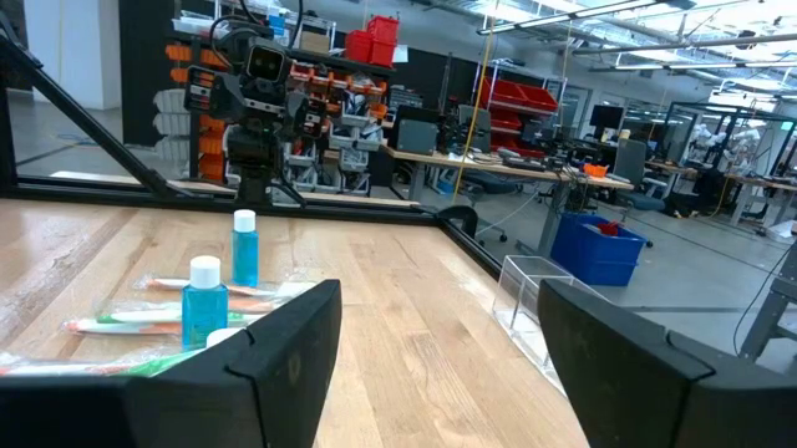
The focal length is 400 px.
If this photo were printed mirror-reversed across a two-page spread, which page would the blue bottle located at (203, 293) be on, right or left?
right

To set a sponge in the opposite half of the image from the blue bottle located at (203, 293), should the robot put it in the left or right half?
right

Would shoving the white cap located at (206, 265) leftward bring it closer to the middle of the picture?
no

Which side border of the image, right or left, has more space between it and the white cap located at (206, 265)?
right

